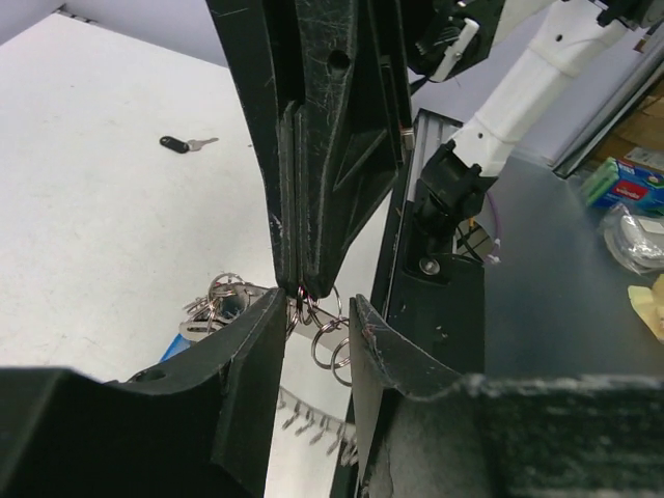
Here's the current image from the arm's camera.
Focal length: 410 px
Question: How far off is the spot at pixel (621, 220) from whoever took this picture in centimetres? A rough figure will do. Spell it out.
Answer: Sixty-seven centimetres

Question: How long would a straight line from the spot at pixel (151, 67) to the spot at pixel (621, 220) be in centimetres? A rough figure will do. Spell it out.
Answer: Eighty-five centimetres

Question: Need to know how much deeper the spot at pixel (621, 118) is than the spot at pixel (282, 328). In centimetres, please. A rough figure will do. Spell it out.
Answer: Fifty-six centimetres

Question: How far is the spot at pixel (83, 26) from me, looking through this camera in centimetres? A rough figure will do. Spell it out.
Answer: Seventy-five centimetres

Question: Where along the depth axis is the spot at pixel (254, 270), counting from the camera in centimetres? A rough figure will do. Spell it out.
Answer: Fifty-three centimetres

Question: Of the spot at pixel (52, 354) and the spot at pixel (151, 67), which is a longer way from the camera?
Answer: The spot at pixel (151, 67)

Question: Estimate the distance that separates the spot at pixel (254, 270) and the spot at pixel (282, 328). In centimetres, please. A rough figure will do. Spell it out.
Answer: Forty centimetres

